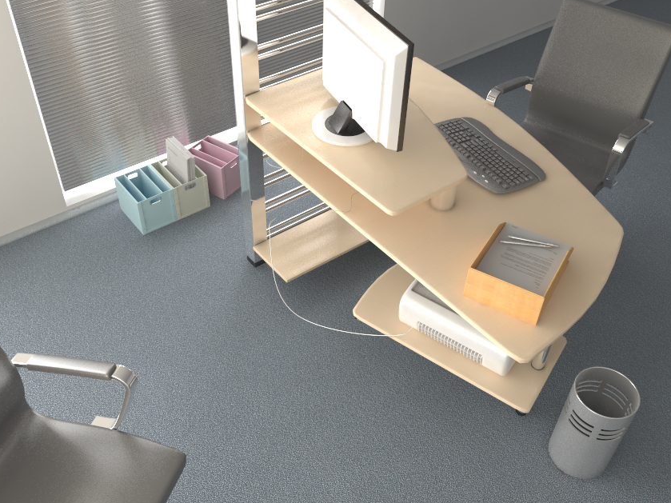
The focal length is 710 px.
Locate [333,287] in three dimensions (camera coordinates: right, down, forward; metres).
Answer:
(-0.01, 0.16, 3.16)

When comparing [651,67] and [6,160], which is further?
[6,160]

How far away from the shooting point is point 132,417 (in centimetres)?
263

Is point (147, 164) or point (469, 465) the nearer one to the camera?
point (469, 465)

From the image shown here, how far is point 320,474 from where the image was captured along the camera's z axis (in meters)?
2.48

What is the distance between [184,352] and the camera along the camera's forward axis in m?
2.86

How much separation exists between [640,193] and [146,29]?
2604 mm

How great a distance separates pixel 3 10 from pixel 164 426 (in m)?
1.73

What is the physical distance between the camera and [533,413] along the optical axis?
2698 mm

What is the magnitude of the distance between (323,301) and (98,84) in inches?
56.9

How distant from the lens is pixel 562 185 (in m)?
2.54

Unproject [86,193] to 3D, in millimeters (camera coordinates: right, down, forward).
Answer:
(-1241, -291, 3516)

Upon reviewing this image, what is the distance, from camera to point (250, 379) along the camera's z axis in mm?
2774

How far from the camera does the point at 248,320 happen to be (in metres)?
3.00

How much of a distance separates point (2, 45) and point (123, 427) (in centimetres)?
159

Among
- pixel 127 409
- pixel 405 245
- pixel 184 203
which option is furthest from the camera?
pixel 184 203

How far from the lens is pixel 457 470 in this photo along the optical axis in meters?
2.51

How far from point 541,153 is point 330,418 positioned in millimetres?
1275

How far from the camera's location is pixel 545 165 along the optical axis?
8.62ft

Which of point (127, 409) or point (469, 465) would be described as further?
point (469, 465)

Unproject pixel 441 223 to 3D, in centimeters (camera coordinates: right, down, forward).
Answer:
(35, -9, 237)

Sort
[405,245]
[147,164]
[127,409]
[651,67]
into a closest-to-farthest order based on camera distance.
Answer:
[127,409], [405,245], [651,67], [147,164]

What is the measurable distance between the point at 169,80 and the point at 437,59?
1.89 meters
